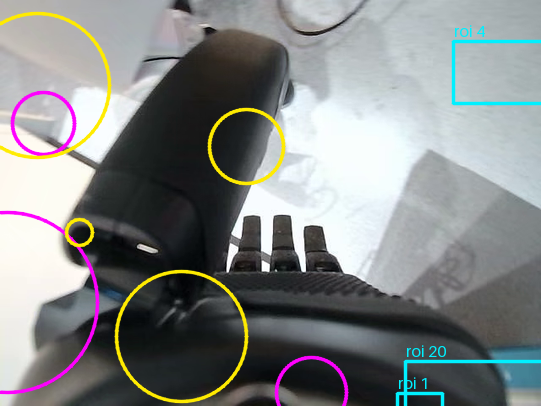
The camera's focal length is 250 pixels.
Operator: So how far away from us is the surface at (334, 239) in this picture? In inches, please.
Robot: 19.8 inches.
